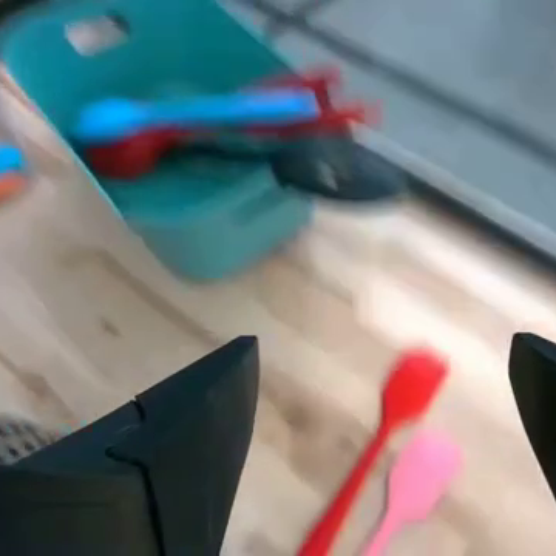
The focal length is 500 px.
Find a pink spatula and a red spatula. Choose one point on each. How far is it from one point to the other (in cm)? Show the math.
Pink spatula: pixel (430, 462), depth ≈ 37.6 cm
Red spatula: pixel (416, 379), depth ≈ 40.7 cm
Offset across the image ≈ 5.6 cm
Depth offset = 40.7 − 37.6 = 3.1 cm
Straight-line distance = √(offset across the image² + depth offset²) = √(5.6² + 3.1²) = 6.4 cm
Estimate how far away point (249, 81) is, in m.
0.49
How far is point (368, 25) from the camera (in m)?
2.06
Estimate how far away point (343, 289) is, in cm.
44.6
